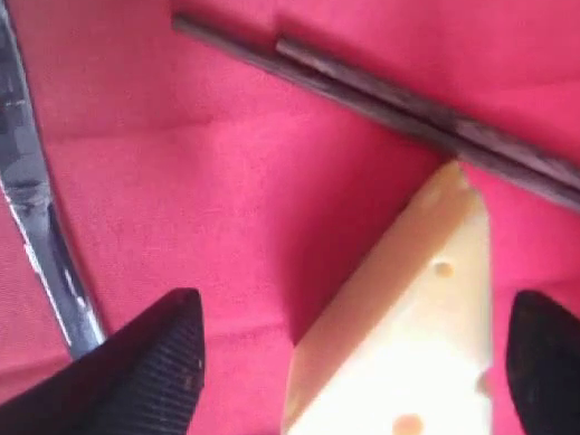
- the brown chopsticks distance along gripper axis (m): 0.031
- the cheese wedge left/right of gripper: right
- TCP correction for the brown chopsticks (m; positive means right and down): 0.022, -0.036
